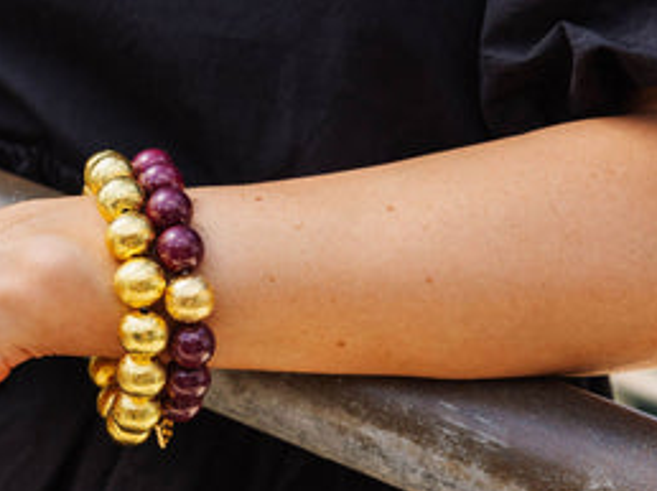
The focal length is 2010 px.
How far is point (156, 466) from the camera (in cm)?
70.4
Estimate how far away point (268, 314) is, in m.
0.626
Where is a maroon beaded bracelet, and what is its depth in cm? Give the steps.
Position in the image: (179, 288)
Endpoints: (161, 148), (192, 418)
Size in pixels = sqrt((192 - 161)^2 + (418 - 148)^2) = 272 px
Physical size ≈ 8.4 cm
Depth = focal length * physical size / size in pixels = 2010 * 8.4 / 272 = 62.1 cm
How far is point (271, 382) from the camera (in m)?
0.647
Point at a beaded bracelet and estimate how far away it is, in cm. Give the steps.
Position in the image: (141, 291)
Endpoints: (143, 153), (161, 446)
Size in pixels = sqrt((161 - 143)^2 + (446 - 153)^2) = 294 px
Physical size ≈ 9.1 cm
Depth = focal length * physical size / size in pixels = 2010 * 9.1 / 294 = 62.2 cm
